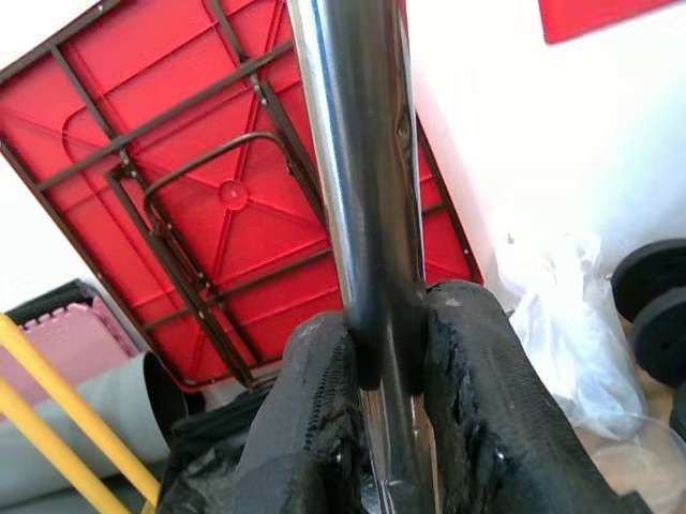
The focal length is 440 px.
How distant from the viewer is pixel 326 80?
0.070 meters

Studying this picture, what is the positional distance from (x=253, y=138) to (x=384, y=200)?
2.740 feet

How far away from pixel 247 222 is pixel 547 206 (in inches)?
26.36

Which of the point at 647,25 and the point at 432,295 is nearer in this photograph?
the point at 432,295

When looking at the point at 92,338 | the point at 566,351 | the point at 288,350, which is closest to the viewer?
the point at 288,350

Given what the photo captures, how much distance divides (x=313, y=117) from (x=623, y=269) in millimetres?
967

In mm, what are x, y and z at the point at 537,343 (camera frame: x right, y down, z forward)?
(372, 174, 831)

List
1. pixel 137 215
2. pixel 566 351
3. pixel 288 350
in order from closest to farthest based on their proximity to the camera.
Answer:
1. pixel 288 350
2. pixel 566 351
3. pixel 137 215

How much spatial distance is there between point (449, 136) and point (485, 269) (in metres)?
0.318

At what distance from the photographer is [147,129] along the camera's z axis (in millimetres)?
931

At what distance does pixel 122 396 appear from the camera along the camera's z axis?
1.024 m

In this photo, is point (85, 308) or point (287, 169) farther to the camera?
point (85, 308)

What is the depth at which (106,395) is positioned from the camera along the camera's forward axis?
102.7 cm

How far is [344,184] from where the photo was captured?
0.245 ft

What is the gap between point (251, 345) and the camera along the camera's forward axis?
43.86 inches

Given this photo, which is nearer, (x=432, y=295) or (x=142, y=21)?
(x=432, y=295)

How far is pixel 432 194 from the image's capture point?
2.985ft

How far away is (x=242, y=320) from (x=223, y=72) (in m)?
0.574

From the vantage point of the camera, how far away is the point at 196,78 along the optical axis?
2.890ft

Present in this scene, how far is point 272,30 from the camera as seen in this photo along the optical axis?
83.3 cm

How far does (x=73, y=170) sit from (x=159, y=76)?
309mm

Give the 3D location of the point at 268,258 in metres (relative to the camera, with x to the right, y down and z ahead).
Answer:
(-0.171, 0.016, 1.014)

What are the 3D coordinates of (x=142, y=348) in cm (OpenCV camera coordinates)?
(-56.3, 27.2, 122.7)
